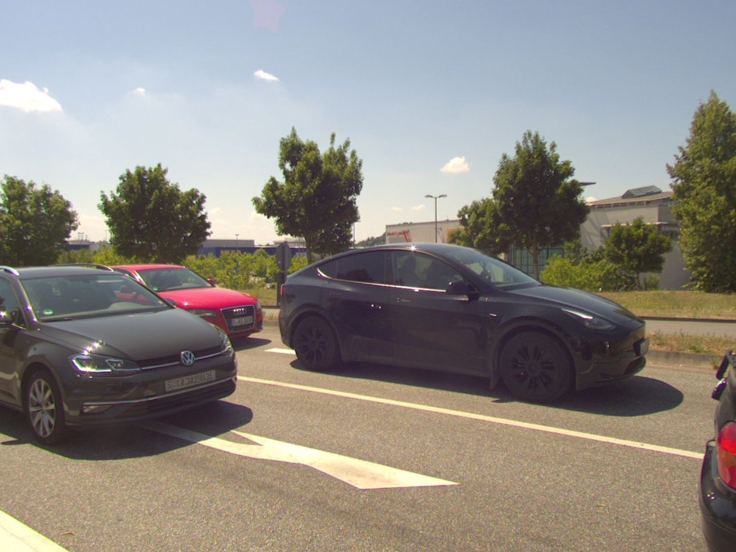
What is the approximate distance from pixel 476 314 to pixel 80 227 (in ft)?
138

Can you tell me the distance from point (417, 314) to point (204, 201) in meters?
35.3

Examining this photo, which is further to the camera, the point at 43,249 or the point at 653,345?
the point at 43,249

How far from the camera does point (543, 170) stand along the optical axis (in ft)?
94.5

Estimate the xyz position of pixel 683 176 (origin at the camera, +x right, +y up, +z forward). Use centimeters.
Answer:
(1408, 431, 2520)

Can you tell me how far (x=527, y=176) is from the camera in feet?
95.3

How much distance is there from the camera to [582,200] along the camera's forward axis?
3070 centimetres

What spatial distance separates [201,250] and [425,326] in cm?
3572

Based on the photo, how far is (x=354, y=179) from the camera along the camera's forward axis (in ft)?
97.8

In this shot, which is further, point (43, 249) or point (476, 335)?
point (43, 249)

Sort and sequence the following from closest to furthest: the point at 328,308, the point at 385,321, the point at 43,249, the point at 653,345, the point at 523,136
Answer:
the point at 653,345, the point at 385,321, the point at 328,308, the point at 523,136, the point at 43,249

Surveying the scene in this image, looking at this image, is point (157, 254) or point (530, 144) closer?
point (530, 144)

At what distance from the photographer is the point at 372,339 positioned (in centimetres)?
675

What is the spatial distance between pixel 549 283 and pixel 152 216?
112ft

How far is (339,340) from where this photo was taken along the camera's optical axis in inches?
281

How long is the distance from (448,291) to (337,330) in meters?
1.62

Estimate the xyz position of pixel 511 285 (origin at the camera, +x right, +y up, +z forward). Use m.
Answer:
(1.87, -0.12, 7.39)

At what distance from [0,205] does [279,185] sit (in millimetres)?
24491

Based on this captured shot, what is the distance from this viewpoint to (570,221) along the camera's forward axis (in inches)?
1155

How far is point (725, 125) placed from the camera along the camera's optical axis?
2320cm

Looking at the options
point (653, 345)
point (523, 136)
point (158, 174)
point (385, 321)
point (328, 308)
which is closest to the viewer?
point (653, 345)

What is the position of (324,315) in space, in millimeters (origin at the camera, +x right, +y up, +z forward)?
(-579, -507, 7504)

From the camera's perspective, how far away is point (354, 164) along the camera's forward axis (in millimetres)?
28538
